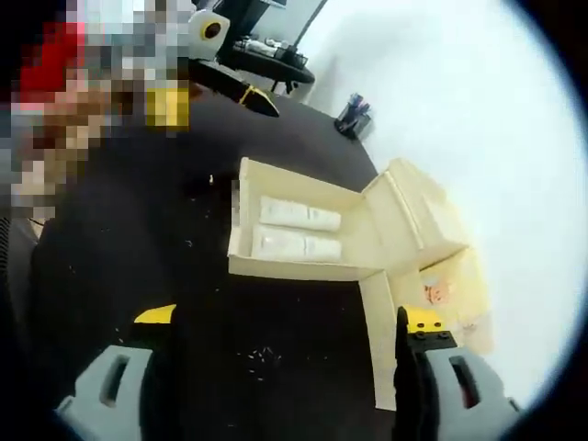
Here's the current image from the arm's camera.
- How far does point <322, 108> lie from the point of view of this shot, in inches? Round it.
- Maybe 35 in.
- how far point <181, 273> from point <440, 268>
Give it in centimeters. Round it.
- About 37 cm.
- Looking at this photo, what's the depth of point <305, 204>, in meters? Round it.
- I'd say 0.29 m.
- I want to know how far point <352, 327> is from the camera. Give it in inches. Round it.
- 9 in or so.
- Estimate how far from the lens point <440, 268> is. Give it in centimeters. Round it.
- I'd say 24 cm.
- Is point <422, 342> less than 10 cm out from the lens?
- Yes
